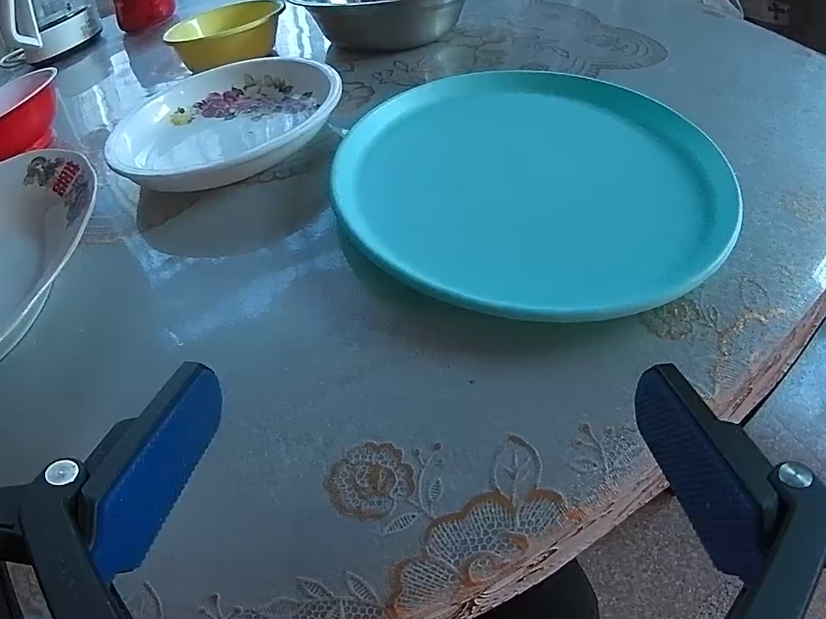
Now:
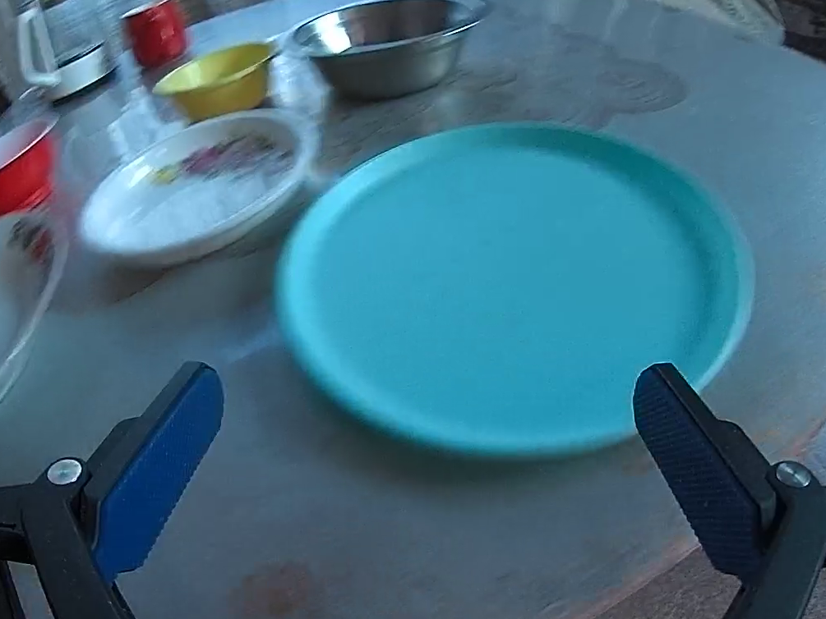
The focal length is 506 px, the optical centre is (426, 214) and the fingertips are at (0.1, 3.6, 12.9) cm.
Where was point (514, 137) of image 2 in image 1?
[527, 82]
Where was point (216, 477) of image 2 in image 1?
[274, 382]
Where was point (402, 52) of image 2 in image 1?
[409, 7]
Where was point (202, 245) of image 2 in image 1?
[236, 171]
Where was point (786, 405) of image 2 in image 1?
[783, 291]
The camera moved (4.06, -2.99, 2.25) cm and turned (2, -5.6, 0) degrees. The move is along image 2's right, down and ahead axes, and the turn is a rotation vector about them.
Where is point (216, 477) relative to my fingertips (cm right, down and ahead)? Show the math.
Match in image 1: (274, 382)
Lens distortion: too large to triangulate
Depth ≈ 14.8 cm
Right of the camera ≈ -7.3 cm
Down from the camera ≈ 9.2 cm
Offset = (right, down, depth) − fingertips = (-7.3, 9.2, 14.8) − (0.1, 3.6, 12.9) = (-7.4, 5.6, 1.9) cm
Would closing now pinch that exact spot? no
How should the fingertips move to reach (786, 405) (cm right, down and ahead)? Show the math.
Match in image 1: (783, 291)
Lens distortion: too large to triangulate
Depth ≈ 13.9 cm
Right of the camera ≈ 13.0 cm
Down from the camera ≈ 6.9 cm
Offset = (right, down, depth) − fingertips = (13.0, 6.9, 13.9) − (0.1, 3.6, 12.9) = (12.9, 3.3, 1.0) cm
Would closing now pinch that exact spot? no
